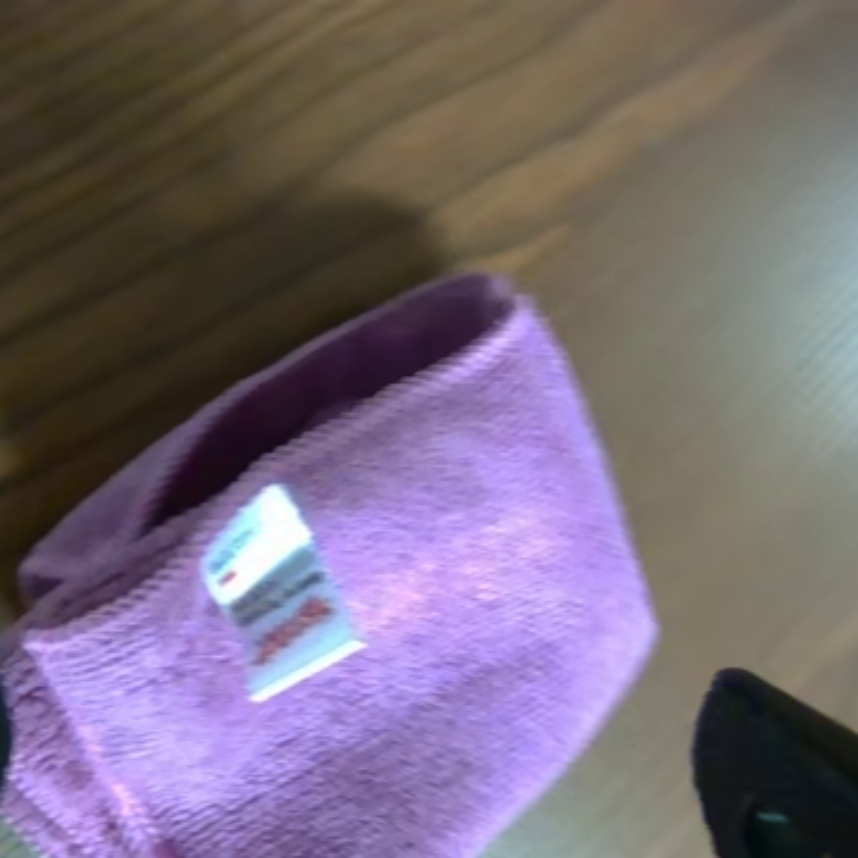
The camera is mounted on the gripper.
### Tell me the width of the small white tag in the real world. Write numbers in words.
Two centimetres

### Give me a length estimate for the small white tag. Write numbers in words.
Three centimetres

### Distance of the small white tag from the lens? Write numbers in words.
Fourteen centimetres

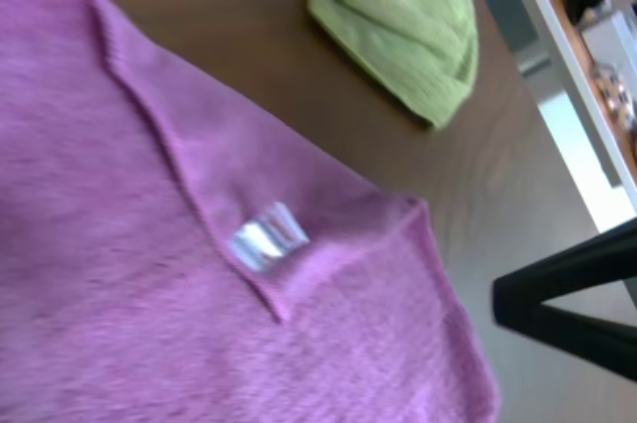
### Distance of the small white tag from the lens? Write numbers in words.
Twenty-four centimetres

